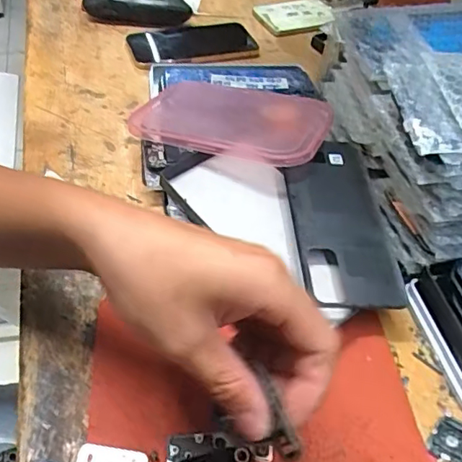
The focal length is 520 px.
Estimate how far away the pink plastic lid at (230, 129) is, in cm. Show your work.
Opposite edges: (133, 111), (326, 138)
Physical size ≈ 18.0 cm
Apparent size = √((326 - 133)² + (138 - 111)²) = 195 px
Depth = focal length × physical size / apparent size = 520 × 18.0 / 195 = 48.0 cm
